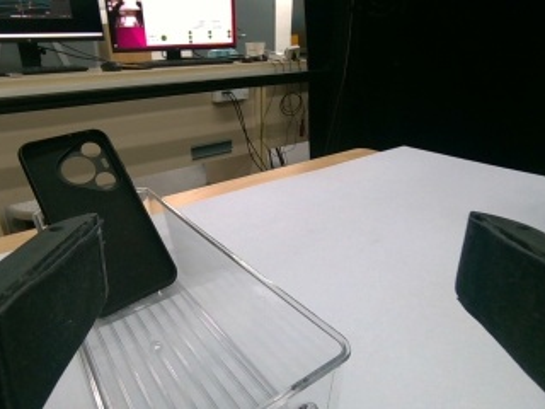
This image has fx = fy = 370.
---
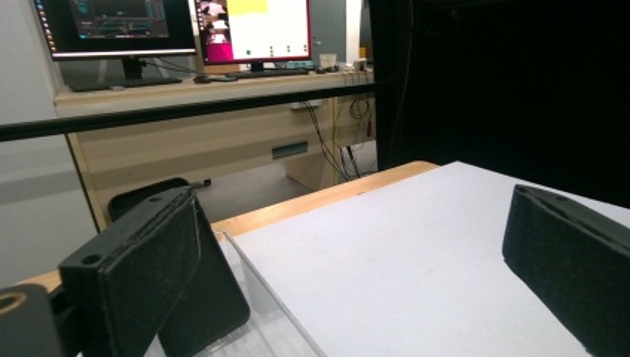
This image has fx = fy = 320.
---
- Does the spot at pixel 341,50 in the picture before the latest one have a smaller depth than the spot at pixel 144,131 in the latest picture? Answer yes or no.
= No.
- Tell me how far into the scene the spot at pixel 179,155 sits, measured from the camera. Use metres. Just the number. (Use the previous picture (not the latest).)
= 1.62
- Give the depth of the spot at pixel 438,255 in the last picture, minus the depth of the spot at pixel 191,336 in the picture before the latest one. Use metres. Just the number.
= 0.14
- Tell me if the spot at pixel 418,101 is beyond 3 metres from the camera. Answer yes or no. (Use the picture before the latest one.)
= No.
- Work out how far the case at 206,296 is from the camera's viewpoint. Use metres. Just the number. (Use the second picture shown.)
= 0.30
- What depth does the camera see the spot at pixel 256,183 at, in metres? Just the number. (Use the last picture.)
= 2.23
